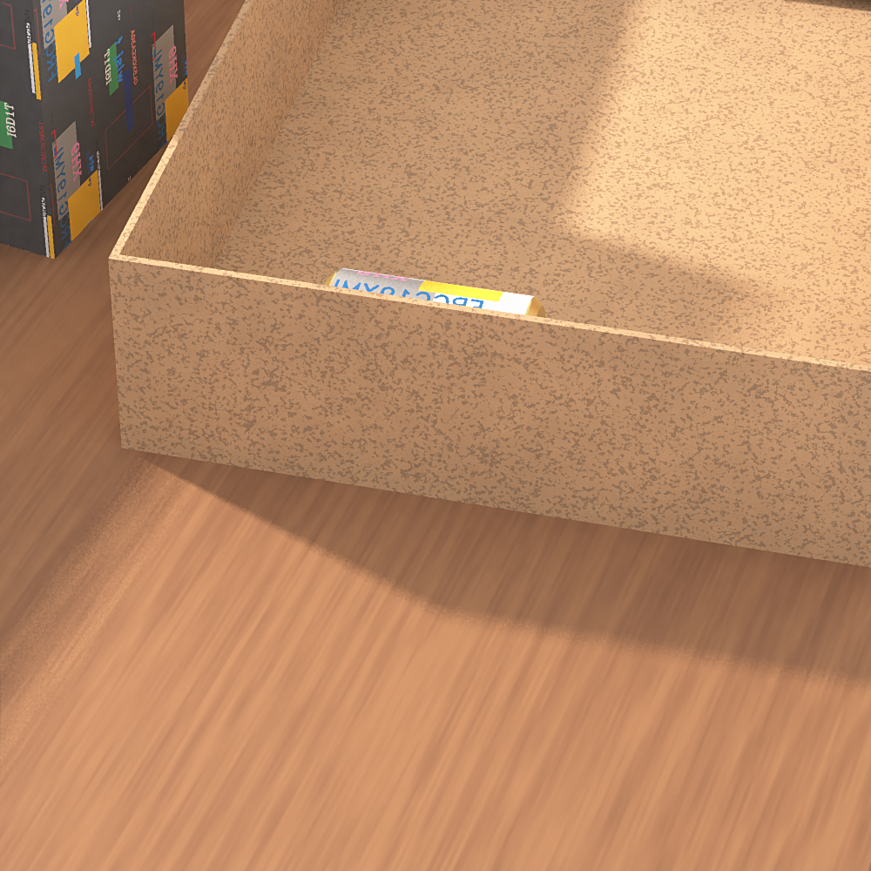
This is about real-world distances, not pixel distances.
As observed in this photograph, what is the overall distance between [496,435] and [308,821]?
23.4 centimetres

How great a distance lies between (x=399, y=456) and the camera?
1414 mm

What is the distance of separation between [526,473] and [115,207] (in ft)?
1.13

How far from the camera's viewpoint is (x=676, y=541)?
140.4cm

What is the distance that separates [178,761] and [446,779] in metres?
0.12

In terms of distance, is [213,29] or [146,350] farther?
[213,29]

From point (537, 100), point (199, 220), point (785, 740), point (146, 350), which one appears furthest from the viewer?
point (537, 100)

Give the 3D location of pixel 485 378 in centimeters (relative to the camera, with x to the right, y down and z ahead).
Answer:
(2.4, -2.8, 137.0)

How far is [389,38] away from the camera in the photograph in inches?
69.03

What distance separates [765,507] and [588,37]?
1.558 feet

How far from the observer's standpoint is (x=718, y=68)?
173.4 cm

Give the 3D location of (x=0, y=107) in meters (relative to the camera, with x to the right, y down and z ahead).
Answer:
(-0.234, -0.176, 1.524)

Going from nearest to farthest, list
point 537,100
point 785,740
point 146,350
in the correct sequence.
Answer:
point 785,740 → point 146,350 → point 537,100

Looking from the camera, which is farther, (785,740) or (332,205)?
(332,205)

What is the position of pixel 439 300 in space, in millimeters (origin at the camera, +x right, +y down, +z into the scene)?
(2, -68, 1425)

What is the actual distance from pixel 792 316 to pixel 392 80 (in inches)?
12.54

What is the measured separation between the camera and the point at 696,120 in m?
1.69

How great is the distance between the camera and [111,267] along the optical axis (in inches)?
54.28

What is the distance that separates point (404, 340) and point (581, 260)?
0.24 meters

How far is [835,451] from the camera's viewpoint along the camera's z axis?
1351 mm

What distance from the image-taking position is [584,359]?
1350mm

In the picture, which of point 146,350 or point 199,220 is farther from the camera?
point 199,220

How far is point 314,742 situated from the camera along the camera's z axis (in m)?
1.29
